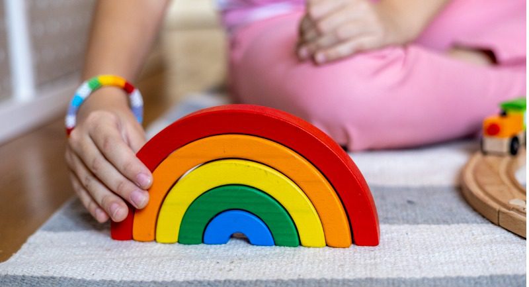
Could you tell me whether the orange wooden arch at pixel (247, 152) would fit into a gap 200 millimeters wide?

Yes

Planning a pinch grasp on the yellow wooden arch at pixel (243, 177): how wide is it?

98 millimeters

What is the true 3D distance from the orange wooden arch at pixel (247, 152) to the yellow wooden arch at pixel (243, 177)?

18 millimeters

